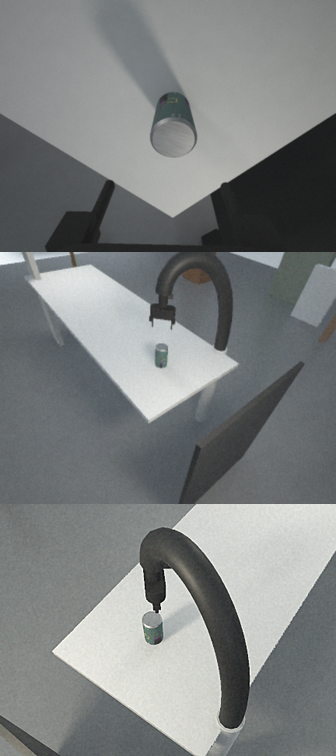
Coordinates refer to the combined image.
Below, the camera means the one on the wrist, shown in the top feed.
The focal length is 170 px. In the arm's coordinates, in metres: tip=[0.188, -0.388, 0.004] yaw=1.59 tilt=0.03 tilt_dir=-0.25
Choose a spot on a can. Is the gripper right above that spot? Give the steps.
Can: at (173, 126)
Going straight down, the gripper lands at: (169, 128)
Offset right in the picture: about 0.005 m
Offset up in the picture: about 0.004 m
Picture right, in the arm's axes = (cos(yaw), sin(yaw)) = (cos(1.59), sin(1.59)) = (-0.019, 1.000)
Picture up, in the arm's axes = (-sin(yaw), cos(yaw)) = (-1.000, -0.019)
Move = offset right * picture right + offset up * picture up = 0.005 * (-0.019, 1.000) + 0.004 * (-1.000, -0.019) = (-0.004, 0.005) m
Goal = tip + move = (0.188, -0.388) + (-0.004, 0.005) = (0.184, -0.383) m
Distance to move = sqrt((-0.004)^2 + 0.005^2) = 0.006 m
Lined up (within 0.02 m)? 0.006 < 0.02, so yes
